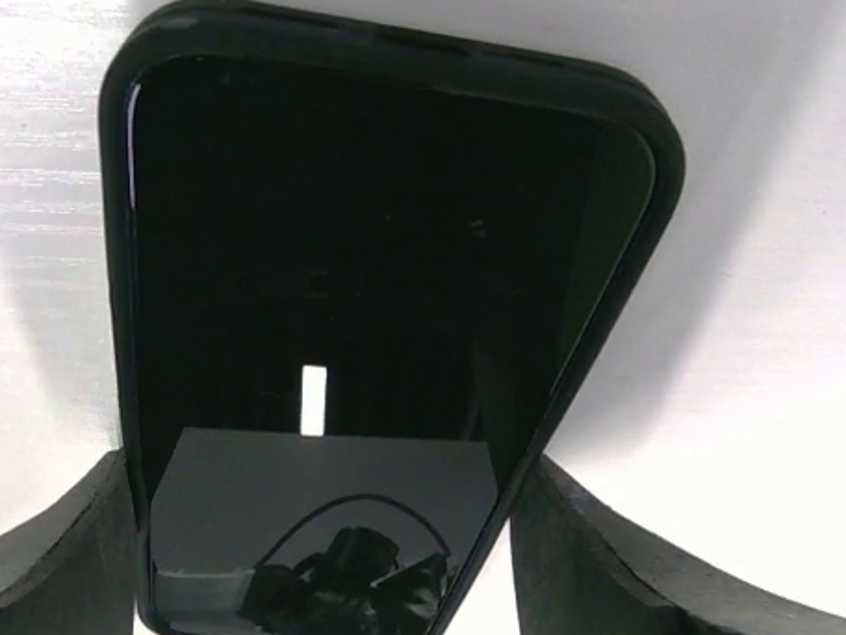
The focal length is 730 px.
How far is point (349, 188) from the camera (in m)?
0.096
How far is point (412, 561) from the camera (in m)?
0.154
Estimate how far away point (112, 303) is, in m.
0.113
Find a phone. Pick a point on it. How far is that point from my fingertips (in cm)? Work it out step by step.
Where the fingertips would meet: at (336, 465), depth ≈ 14.9 cm
Phone: at (384, 231), depth ≈ 10.0 cm
Forward = object depth - fingertip depth = 10.0 - 14.9 = -4.9 cm
Right of the fingertips ≈ 0.7 cm
Down from the fingertips ≈ -3.8 cm
Total distance = sqrt(forward^2 + right^2 + down^2) = sqrt((-4.9)^2 + 0.7^2 + (-3.8)^2) = 6.2 cm
